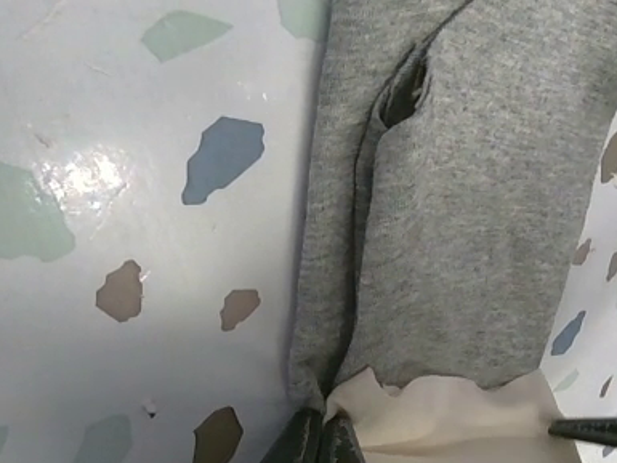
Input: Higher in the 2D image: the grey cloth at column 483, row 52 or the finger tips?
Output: the grey cloth at column 483, row 52
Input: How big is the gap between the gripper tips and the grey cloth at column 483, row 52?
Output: ~3.6 inches
